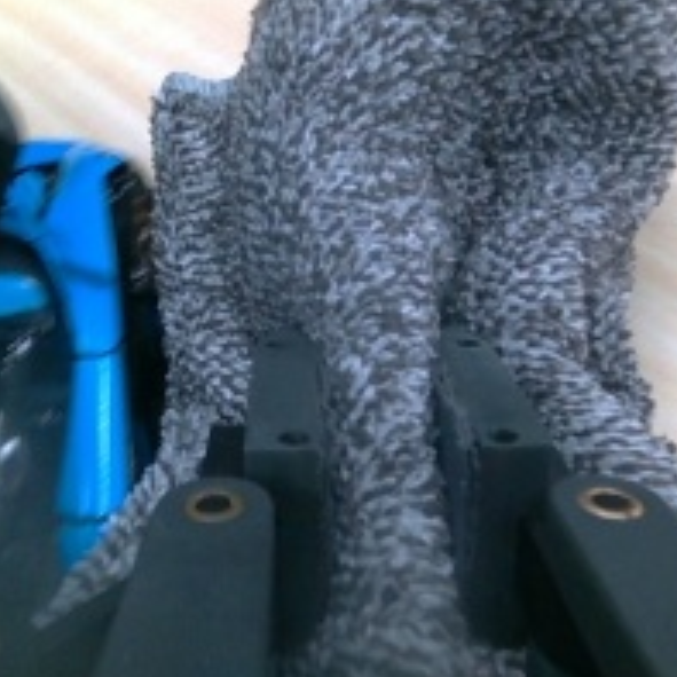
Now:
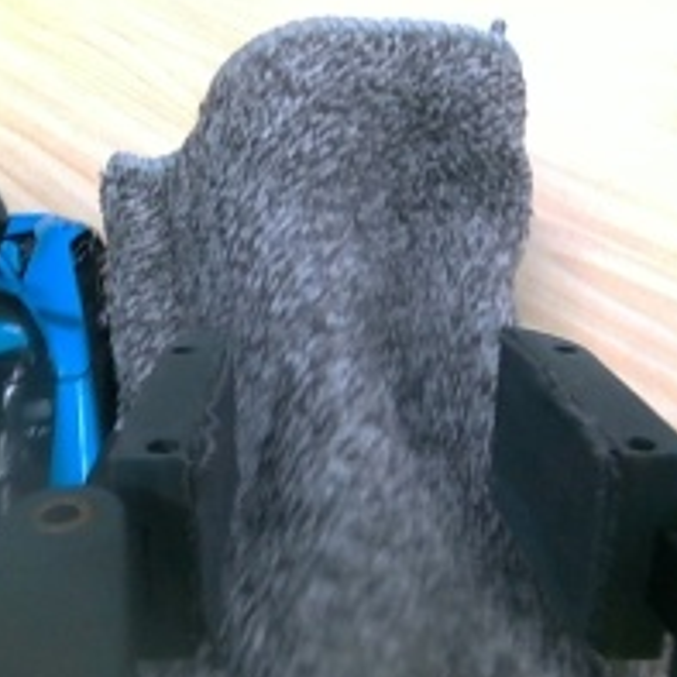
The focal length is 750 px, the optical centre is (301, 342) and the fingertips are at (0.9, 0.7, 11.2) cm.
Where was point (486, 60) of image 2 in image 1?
out of view
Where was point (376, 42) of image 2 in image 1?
out of view
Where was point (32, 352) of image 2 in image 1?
[48, 316]
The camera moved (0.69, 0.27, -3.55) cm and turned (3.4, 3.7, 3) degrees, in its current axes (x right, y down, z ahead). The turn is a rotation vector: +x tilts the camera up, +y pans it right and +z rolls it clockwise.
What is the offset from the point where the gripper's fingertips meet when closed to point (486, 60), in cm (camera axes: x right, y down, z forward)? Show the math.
In image 1: out of view, so can't triangulate
Depth by eye ≈ 13.9 cm
Right of the camera = (x − centre x) × depth ÷ focal length = (486 − 301) × 13.9 ÷ 750 = 3.4 cm
Down from the camera = (y − centre y) × depth ÷ focal length = (60 − 342) × 13.9 ÷ 750 = -5.2 cm
Offset = (right, down, depth) − fingertips = (3.4, -5.2, 13.9) − (0.9, 0.7, 11.2) = (2.5, -5.9, 2.7) cm
Between the fingers? no
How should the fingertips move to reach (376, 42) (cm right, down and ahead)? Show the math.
In image 1: out of view, so can't triangulate
Depth by eye ≈ 13.0 cm
Right of the camera = (x − centre x) × depth ÷ focal length = (376 − 301) × 13.0 ÷ 750 = 1.3 cm
Down from the camera = (y − centre y) × depth ÷ focal length = (42 − 342) × 13.0 ÷ 750 = -5.2 cm
Offset = (right, down, depth) − fingertips = (1.3, -5.2, 13.0) − (0.9, 0.7, 11.2) = (0.4, -5.9, 1.8) cm
Between the fingers? no
